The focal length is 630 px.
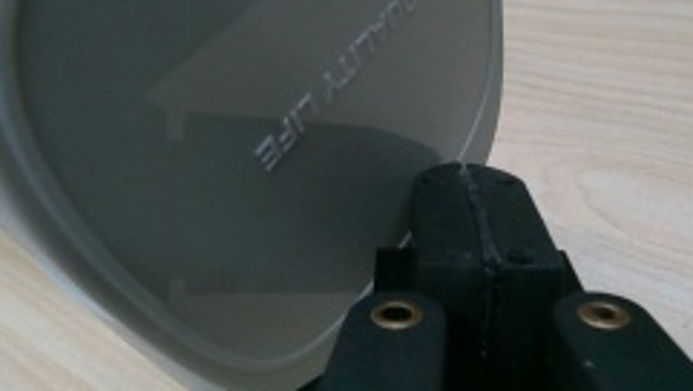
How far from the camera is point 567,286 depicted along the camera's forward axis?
80mm

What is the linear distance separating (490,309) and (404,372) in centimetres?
2.2

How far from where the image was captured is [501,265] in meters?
0.078

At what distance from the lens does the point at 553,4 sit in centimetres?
29.9

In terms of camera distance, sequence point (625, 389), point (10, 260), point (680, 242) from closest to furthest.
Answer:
point (625, 389) → point (680, 242) → point (10, 260)

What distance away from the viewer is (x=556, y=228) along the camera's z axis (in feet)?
0.715

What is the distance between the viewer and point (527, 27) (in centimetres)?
29.4

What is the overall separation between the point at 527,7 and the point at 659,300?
0.173 m

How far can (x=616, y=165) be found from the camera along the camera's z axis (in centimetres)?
22.6

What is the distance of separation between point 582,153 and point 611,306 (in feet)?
0.578

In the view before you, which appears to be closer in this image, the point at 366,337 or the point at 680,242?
the point at 366,337

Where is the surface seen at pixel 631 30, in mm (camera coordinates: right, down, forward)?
(130, -75, 270)

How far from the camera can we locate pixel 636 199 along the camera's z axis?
0.214 m

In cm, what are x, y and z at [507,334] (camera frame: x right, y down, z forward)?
(2.1, 1.8, 7.9)

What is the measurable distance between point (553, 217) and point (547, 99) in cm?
6.3

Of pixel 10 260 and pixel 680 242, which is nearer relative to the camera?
pixel 680 242

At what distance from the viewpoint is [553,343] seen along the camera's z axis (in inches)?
2.80
